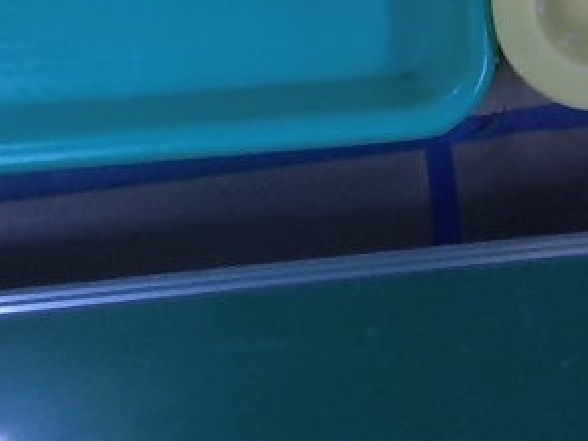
1. Guess how far the point at (219, 96) is from the lens.
A: 1195 millimetres
B: 322 millimetres
C: 620 millimetres
B: 322 millimetres
2. From the camera, how far is the point at (42, 130)?
A: 746 millimetres
B: 313 millimetres
C: 483 millimetres
B: 313 millimetres
3. Distance of the point at (245, 422) from camera < 400 millimetres?
A: No
B: Yes
B: Yes
4. How far apart are the point at (579, 310) and the point at (42, 130) in real space, point to point?
A: 78 millimetres
B: 120 millimetres
C: 183 millimetres
D: 281 millimetres
C: 183 millimetres
5. Say the depth of the point at (533, 38).
A: 294 millimetres
B: 207 millimetres
C: 103 millimetres
D: 146 millimetres
A: 294 millimetres
6. Determine whether the point at (100, 235) or the point at (579, 310) is closer to the camera.
A: the point at (579, 310)
B: the point at (100, 235)
A: the point at (579, 310)
7. Any idea how far the point at (100, 235) is from the point at (219, 96)?
A: 32 millimetres
B: 15 millimetres
C: 68 millimetres
C: 68 millimetres
8. Not the pixel distance, the real one: how far is the point at (245, 422) from the point at (12, 426)?
A: 37 millimetres
B: 127 millimetres
C: 69 millimetres
C: 69 millimetres
